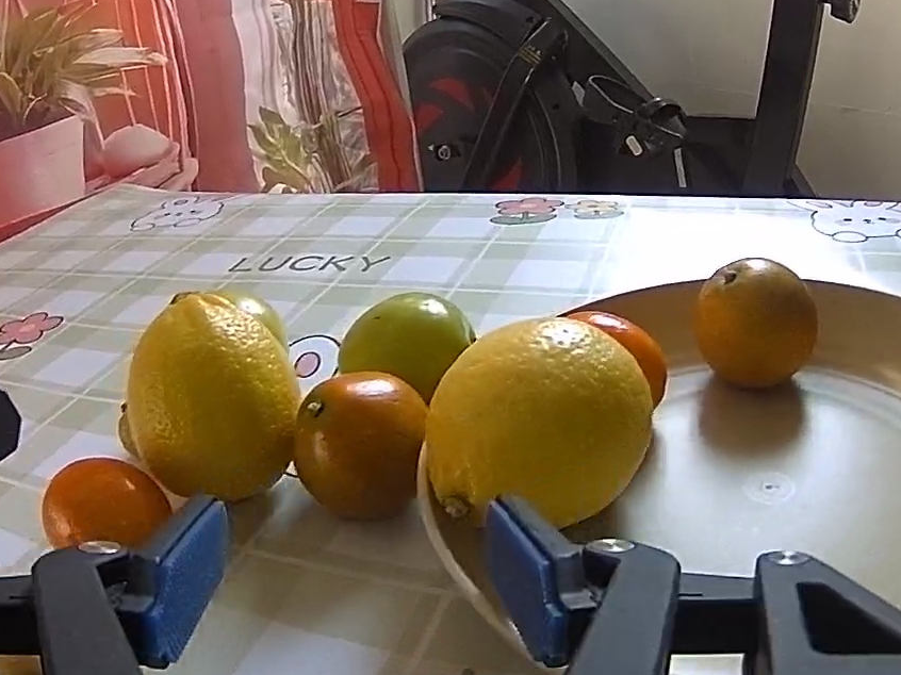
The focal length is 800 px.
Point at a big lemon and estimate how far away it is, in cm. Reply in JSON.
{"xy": [542, 412], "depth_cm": 18.3}
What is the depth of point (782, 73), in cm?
83.2
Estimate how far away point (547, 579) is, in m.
0.096
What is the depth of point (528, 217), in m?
0.440
